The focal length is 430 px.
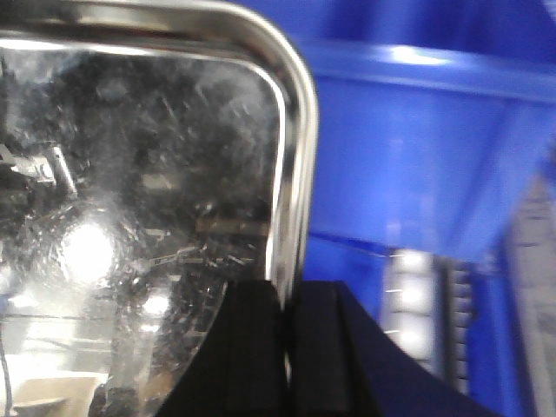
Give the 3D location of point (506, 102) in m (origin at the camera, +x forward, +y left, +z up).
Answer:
(0.246, -0.128, 0.051)

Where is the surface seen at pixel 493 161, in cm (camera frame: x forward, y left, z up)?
(27.6, -13.5, 2.1)

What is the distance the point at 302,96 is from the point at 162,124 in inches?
1.71

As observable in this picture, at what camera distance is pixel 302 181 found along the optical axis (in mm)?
132

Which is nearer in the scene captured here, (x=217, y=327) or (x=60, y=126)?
(x=217, y=327)

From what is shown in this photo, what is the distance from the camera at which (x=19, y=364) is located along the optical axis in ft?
0.518

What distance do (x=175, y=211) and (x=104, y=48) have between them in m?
0.053

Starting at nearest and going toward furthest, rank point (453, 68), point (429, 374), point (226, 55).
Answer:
point (429, 374) → point (226, 55) → point (453, 68)

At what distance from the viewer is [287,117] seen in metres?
0.136

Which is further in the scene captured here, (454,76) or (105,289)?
(454,76)

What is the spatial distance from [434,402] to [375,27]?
0.588 meters

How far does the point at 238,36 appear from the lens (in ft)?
0.403

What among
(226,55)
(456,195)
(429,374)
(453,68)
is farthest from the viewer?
(456,195)

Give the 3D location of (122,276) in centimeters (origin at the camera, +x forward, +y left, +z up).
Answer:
(13.8, 4.8, -2.6)

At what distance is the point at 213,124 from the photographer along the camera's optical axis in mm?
132

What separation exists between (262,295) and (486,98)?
0.201m

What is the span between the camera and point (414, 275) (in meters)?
0.330

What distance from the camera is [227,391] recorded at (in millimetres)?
75

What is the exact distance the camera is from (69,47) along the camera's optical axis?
0.133m

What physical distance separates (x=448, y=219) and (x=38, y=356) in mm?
270

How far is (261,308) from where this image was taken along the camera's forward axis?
100 millimetres

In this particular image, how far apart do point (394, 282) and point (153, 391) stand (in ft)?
0.734
